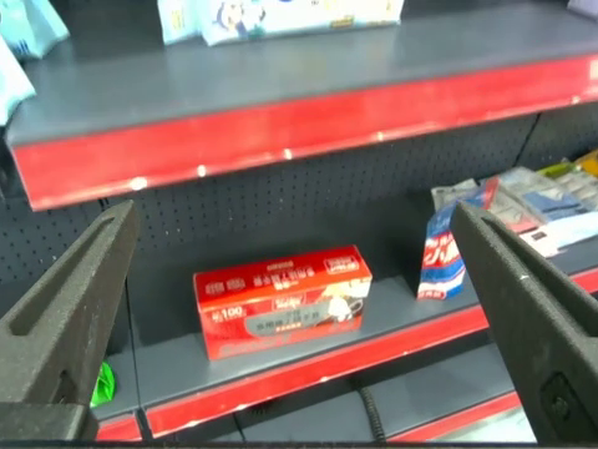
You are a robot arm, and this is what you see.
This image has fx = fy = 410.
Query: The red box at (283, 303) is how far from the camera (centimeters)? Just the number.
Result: 55.2
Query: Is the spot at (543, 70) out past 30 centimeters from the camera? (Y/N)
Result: Y
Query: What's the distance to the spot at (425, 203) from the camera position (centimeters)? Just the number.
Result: 88.3
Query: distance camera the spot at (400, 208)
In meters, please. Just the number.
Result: 0.872
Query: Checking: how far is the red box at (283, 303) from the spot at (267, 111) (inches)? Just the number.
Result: 12.4
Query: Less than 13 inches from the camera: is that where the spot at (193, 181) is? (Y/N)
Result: N
